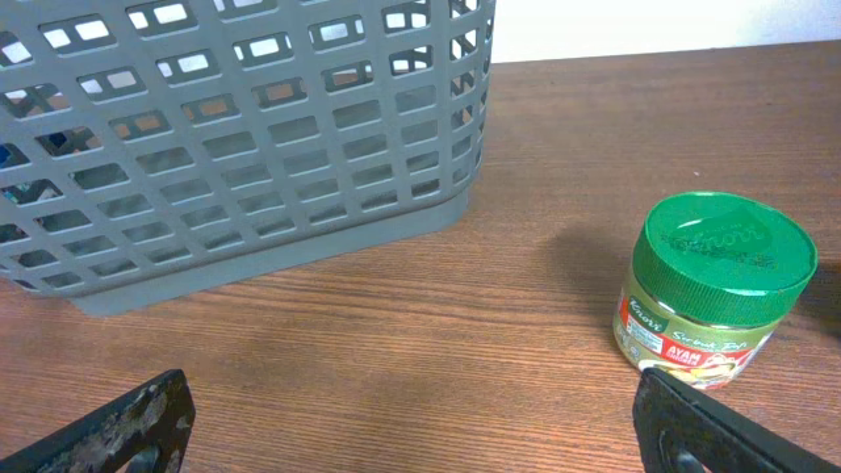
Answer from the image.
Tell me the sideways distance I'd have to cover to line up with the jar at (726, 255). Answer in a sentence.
My estimate is 13.3 centimetres to the right.
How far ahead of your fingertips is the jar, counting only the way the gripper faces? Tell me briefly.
Looks like 9.1 centimetres.
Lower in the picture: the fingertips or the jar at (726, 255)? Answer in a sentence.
The fingertips are lower in the picture.
